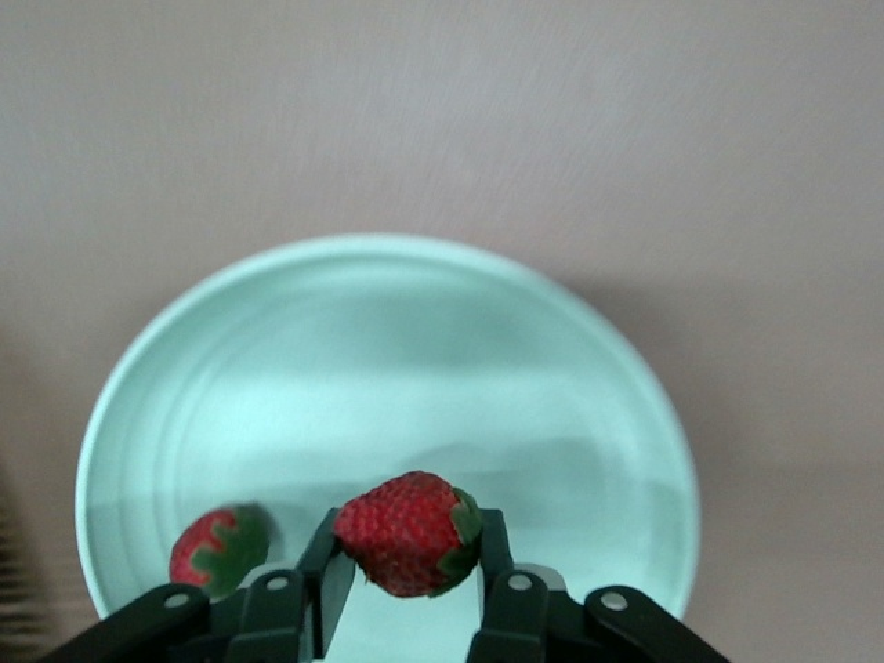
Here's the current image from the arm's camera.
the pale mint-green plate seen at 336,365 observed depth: 178 millimetres.
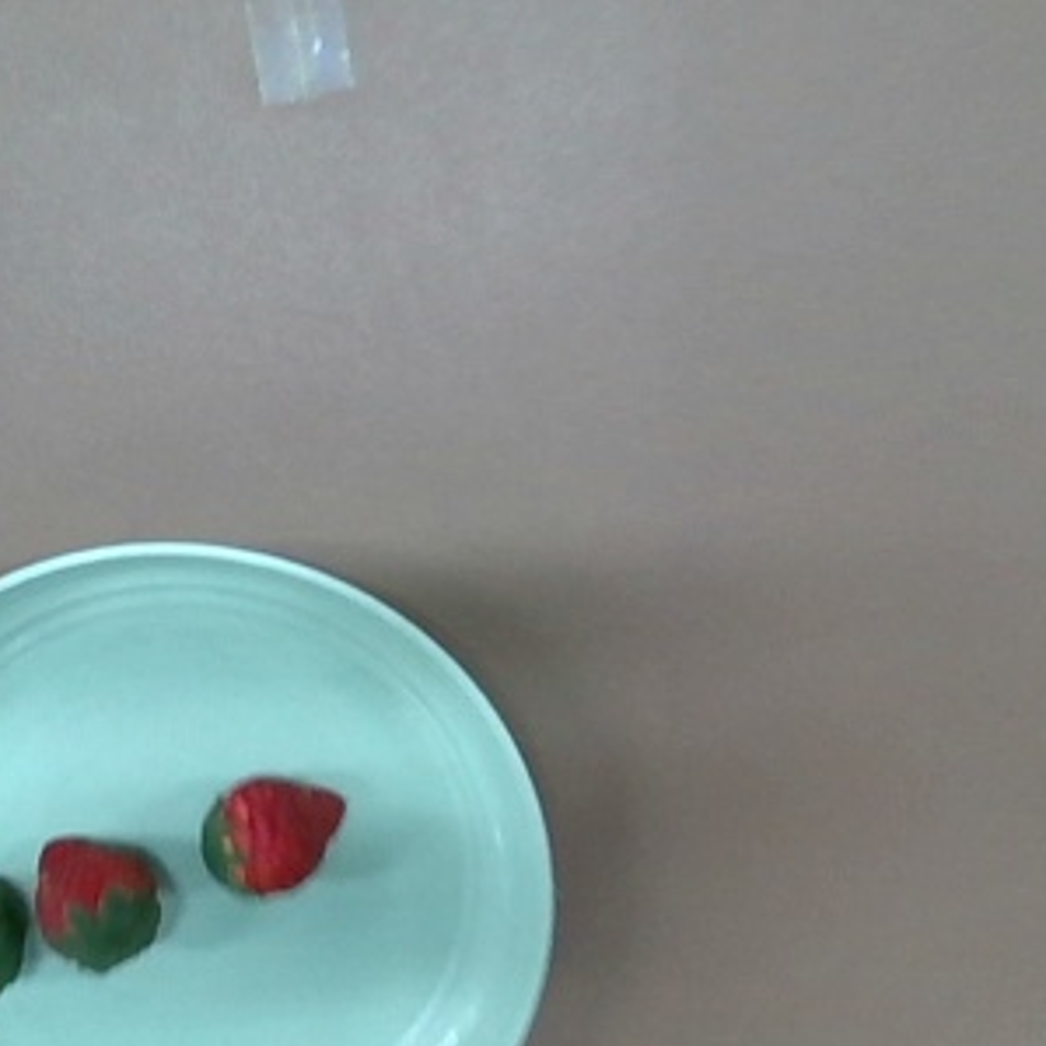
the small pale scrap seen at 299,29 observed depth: 335 millimetres.
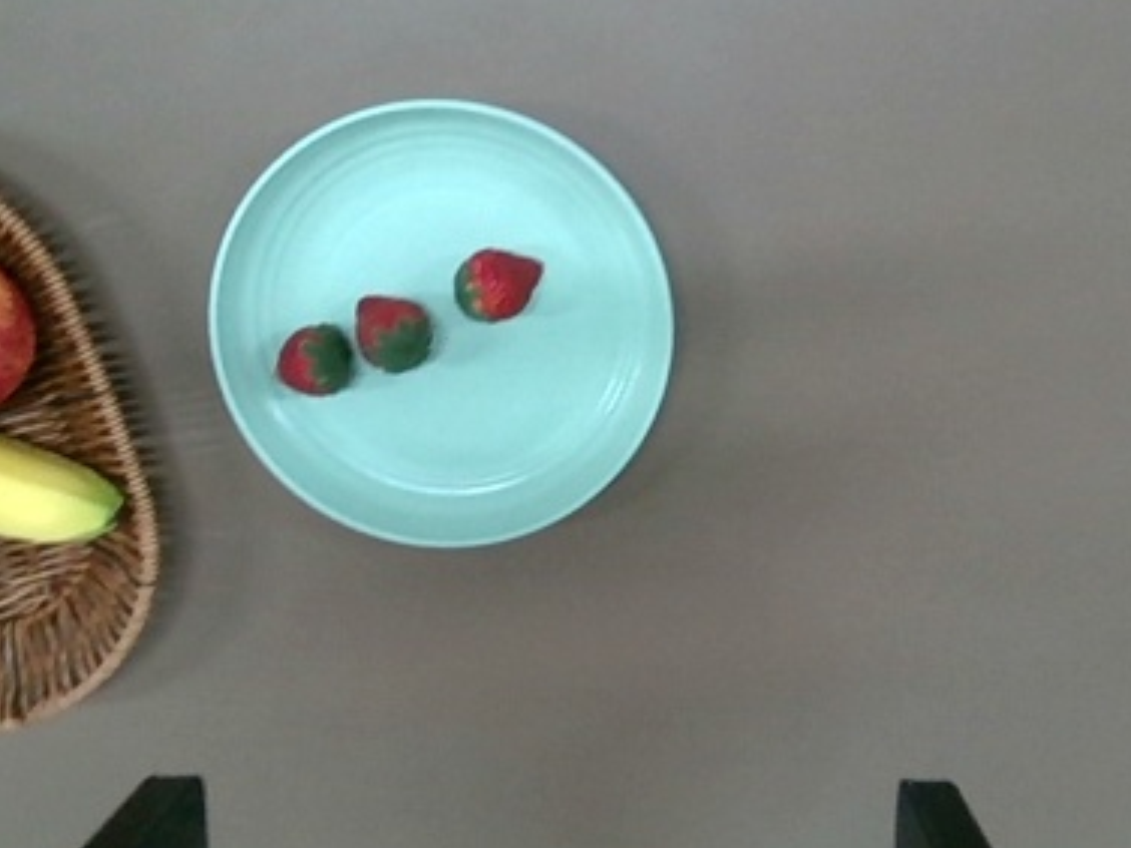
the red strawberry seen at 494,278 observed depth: 486 millimetres.
